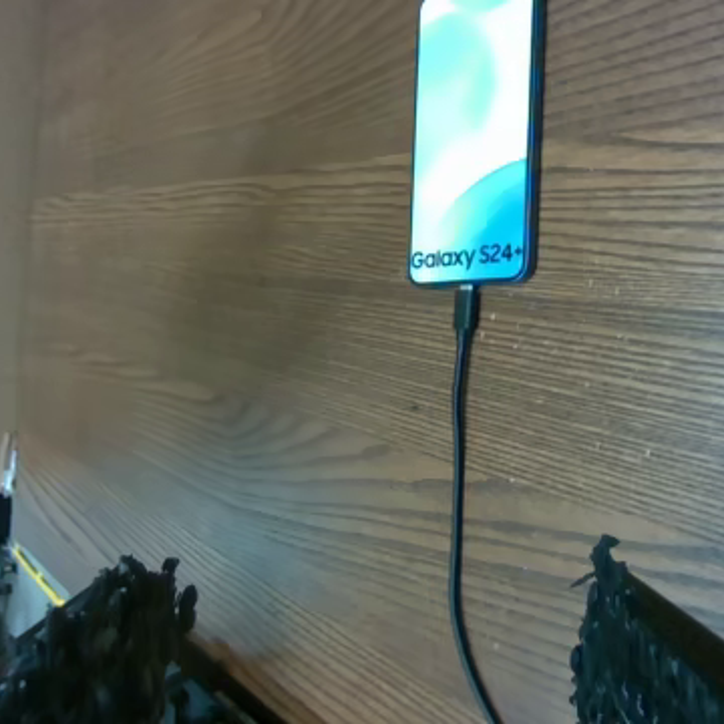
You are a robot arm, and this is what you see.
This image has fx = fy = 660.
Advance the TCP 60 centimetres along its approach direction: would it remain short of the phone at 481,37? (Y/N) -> N
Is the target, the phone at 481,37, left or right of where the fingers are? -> right
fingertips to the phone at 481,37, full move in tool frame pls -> right: 4.7 centimetres, up: 8.3 centimetres, forward: 29.2 centimetres
